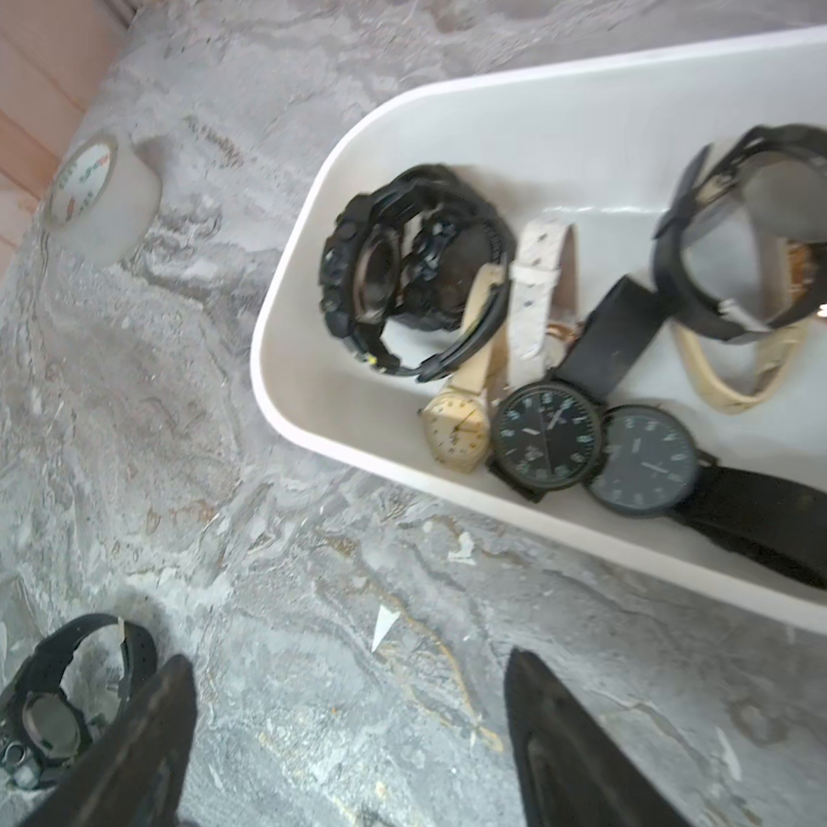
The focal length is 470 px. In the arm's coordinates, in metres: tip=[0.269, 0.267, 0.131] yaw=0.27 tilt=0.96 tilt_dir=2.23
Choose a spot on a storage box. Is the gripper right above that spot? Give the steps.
Storage box: at (584, 94)
Going straight down, the gripper lands at: (495, 655)
Error right in the image ≈ 0.069 m
Error up in the image ≈ 0.193 m
Image right, in the arm's axes = (cos(yaw), sin(yaw)) = (cos(0.27), sin(0.27)) = (0.964, 0.267)
Image up, in the arm's axes = (-sin(yaw), cos(yaw)) = (-0.267, 0.964)
Move = error right × image right + error up × image up = 0.069 × (0.964, 0.267) + 0.193 × (-0.267, 0.964) = (0.015, 0.204) m
Target = tip + move = (0.269, 0.267) + (0.015, 0.204) = (0.284, 0.471) m
Distance to move = √(0.015² + 0.204²) = 0.205 m
Lined up (within 0.02 m)? 0.205 ≥ 0.02, so no
